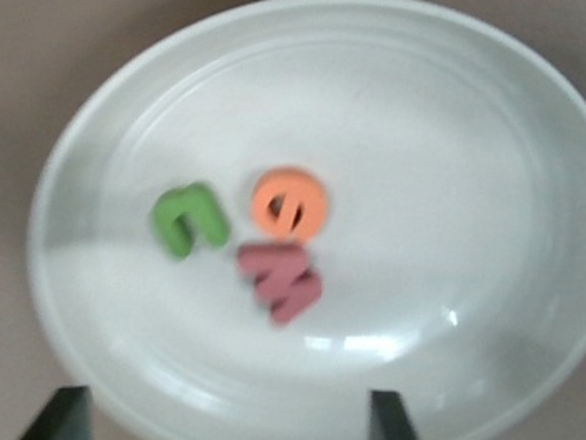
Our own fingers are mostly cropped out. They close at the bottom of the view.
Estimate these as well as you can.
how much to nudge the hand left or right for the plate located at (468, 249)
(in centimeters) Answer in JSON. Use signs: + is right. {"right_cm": 8.3}
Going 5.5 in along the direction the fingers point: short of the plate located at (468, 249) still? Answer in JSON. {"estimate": false}
